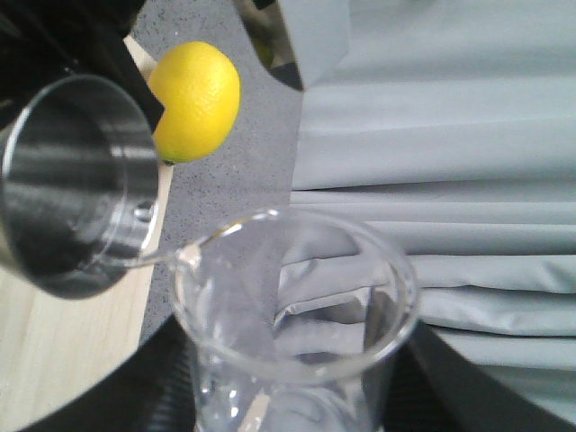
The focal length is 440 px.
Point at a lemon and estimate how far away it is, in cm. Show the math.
Location: (193, 100)
Endpoints: (189, 42), (203, 157)
Size in pixels = sqrt((203 - 189)^2 + (157 - 42)^2) = 116 px
Real size ≈ 7.6 cm
Distance from the camera = focal length * real size / size in pixels = 440 * 7.6 / 116 = 28.8 cm
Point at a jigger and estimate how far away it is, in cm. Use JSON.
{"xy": [76, 180], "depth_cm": 10.8}
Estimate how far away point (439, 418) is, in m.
0.070
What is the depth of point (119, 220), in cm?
11.5
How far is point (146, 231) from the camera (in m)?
0.114
